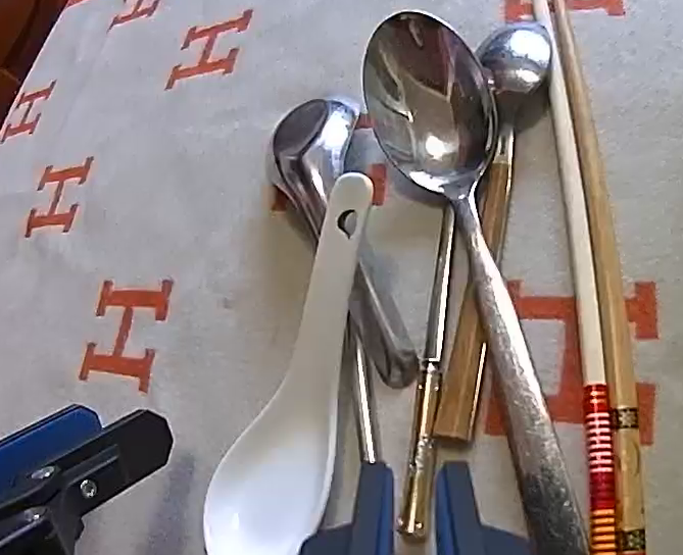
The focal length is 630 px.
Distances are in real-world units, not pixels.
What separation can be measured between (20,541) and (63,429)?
9.4cm

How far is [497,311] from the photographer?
167 millimetres

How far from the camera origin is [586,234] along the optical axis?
0.545 feet

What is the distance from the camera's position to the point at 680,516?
0.13 metres

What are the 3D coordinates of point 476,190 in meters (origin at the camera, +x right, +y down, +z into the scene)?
(0.041, -0.027, 0.186)

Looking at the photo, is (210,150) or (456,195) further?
(210,150)

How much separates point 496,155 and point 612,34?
0.219ft

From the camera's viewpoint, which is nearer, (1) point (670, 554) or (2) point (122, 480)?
(1) point (670, 554)

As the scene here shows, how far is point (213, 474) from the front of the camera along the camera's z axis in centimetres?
19.8

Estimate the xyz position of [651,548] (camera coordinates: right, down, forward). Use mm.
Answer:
(75, 66, 129)

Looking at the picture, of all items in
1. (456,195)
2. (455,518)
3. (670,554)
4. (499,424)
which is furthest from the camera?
(456,195)

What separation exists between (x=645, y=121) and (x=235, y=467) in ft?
0.55

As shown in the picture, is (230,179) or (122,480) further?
(230,179)

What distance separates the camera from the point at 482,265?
174 mm

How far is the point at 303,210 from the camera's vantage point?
20.2cm

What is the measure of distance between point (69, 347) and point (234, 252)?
0.10 m

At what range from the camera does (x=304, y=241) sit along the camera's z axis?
218 millimetres

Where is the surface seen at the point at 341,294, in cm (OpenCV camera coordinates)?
(0.0, 0.5, 17.4)

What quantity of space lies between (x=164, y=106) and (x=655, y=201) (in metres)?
0.23

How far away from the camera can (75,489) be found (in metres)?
0.15

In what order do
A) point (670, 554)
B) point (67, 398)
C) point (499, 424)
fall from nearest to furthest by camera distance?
point (670, 554)
point (499, 424)
point (67, 398)

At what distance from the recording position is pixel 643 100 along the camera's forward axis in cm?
17.8

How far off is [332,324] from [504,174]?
0.07 metres
